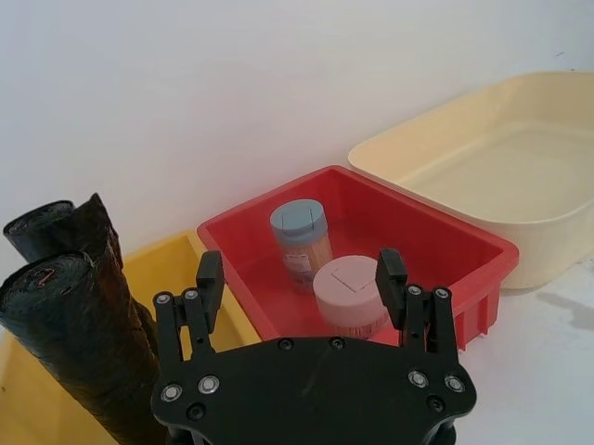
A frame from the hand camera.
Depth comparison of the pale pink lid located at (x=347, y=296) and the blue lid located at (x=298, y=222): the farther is the blue lid.
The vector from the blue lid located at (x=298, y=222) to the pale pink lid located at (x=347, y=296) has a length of 10.7 cm.
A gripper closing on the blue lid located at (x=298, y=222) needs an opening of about 4.8 cm.
